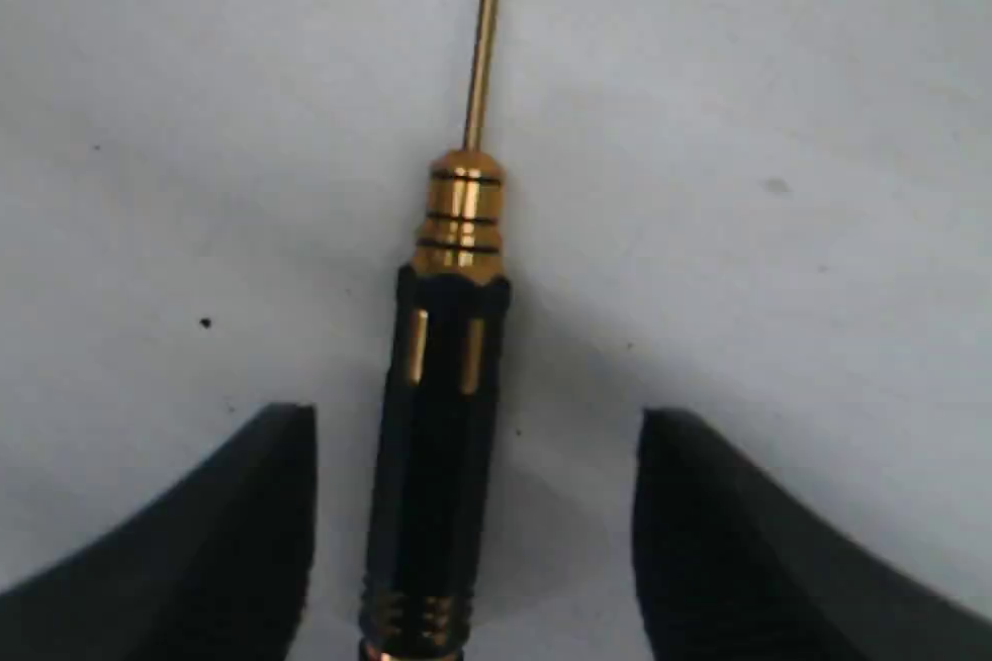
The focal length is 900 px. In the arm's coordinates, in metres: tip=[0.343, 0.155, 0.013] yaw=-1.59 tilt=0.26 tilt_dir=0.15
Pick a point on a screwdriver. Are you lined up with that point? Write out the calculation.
Screwdriver: at (440, 408)
Where the gripper would land: (479, 430)
Error right in the picture ≈ -0.006 m
Error up in the picture ≈ 0.004 m
Picture right, in the arm's axes = (cos(yaw), sin(yaw)) = (cos(-1.59), sin(-1.59)) = (-0.019, -1.000)
Picture up, in the arm's axes = (-sin(yaw), cos(yaw)) = (1.000, -0.019)
Move = error right × picture right + error up × picture up = -0.006 × (-0.019, -1.000) + 0.004 × (1.000, -0.019) = (0.004, 0.006) m
Goal = tip + move = (0.343, 0.155) + (0.004, 0.006) = (0.347, 0.161) m
Length of the move = √(0.004² + 0.006²) = 0.007 m
Lined up (within 0.02 m)? 0.007 < 0.02, so yes
